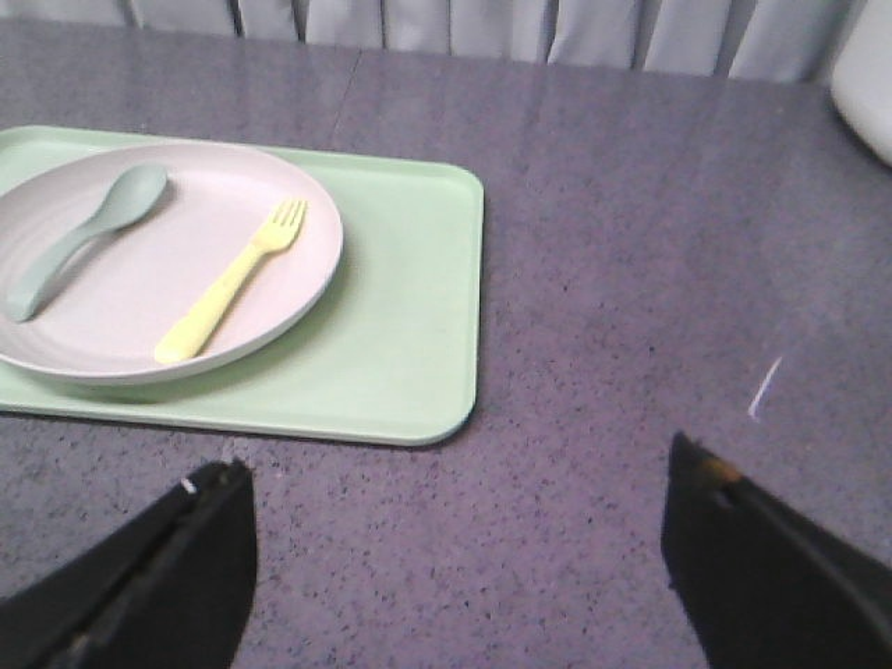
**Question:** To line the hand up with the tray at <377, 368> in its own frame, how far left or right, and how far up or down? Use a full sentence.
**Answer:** The sideways and vertical offset from the gripper's axis to the tray at <377, 368> is 42 mm to the left and 93 mm down.

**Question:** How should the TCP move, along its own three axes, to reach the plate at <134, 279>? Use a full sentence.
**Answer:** The TCP reaches the plate at <134, 279> after a tool-frame translation of 197 mm to the left, 58 mm down and 313 mm forward.

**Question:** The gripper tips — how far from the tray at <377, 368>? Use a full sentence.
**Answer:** Distance from the claw tips to the tray at <377, 368> is estimated at 276 mm.

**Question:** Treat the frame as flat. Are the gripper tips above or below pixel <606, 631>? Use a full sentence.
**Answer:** In the frame, the gripper tips are above pixel <606, 631>.

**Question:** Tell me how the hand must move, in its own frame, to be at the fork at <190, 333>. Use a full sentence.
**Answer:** In the end effector's own frame, reaching the fork at <190, 333> takes a move of 149 mm to the left, 76 mm down and 267 mm forward.

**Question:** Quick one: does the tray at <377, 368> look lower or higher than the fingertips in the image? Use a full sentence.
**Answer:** In the image, the tray at <377, 368> appears higher than the fingertips.

